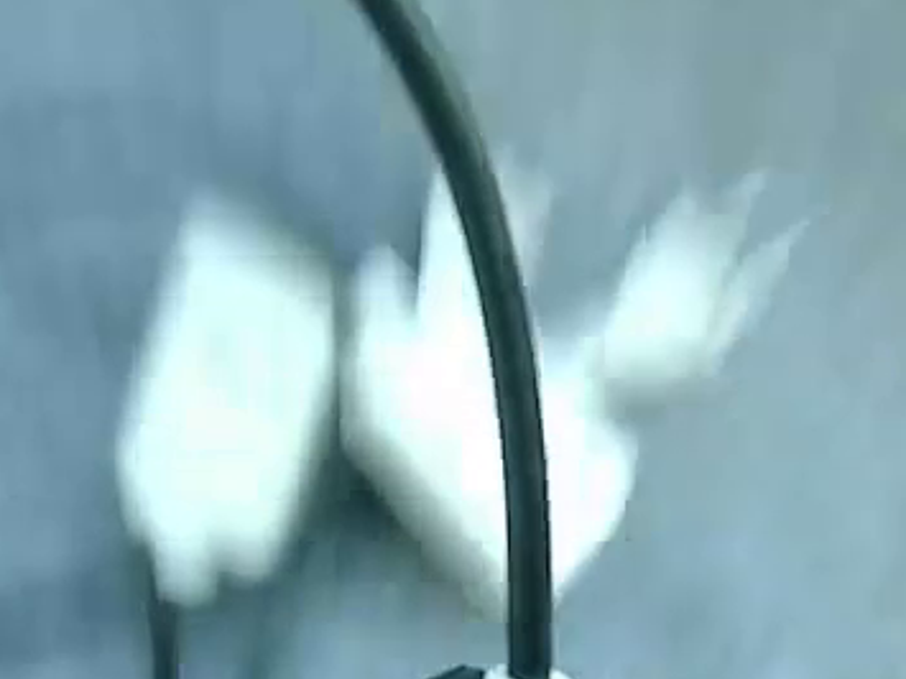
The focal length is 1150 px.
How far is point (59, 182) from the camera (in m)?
0.211
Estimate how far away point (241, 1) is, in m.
0.217
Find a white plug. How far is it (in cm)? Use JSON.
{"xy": [223, 435], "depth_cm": 19.5}
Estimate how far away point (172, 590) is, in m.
0.210
